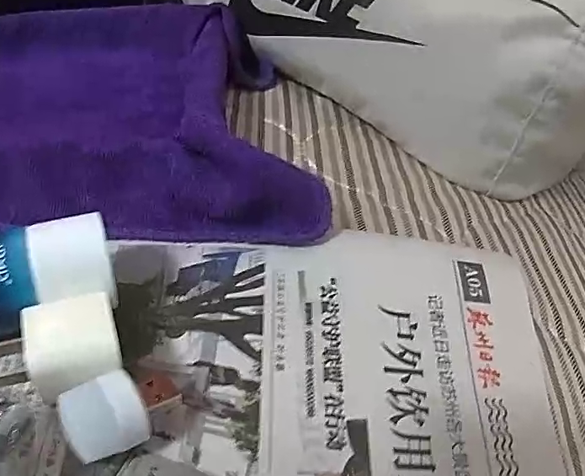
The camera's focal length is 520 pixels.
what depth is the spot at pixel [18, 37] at 33.7 cm
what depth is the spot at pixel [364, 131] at 31.7 cm
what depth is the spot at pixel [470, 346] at 19.2 cm
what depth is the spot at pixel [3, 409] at 11.5 cm
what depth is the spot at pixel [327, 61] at 30.7 cm
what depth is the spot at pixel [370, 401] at 16.8 cm
